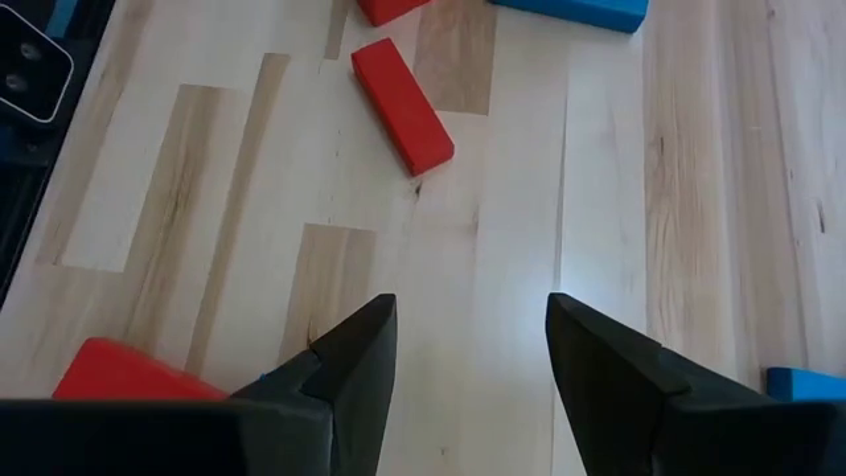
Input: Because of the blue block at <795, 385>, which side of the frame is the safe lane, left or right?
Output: left
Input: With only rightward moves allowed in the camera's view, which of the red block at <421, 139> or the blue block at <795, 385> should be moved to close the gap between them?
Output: the red block
